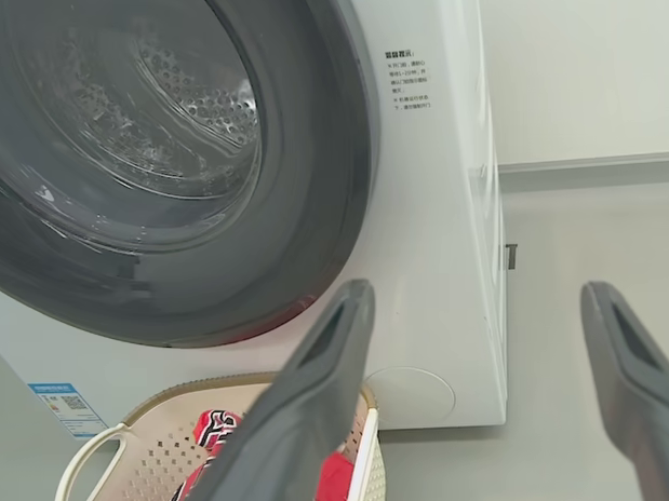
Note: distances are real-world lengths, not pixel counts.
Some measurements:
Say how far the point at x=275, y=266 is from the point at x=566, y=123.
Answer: About 70.5 centimeters, straight-line.
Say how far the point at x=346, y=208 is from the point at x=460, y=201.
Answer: About 9.5 centimeters, straight-line.
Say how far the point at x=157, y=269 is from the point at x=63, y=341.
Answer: About 18.1 centimeters, straight-line.
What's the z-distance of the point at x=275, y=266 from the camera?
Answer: The depth is 46.6 centimeters.
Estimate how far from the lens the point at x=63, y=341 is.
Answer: That's 63.6 centimeters.
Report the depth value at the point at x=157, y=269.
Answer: 53.7 centimeters.
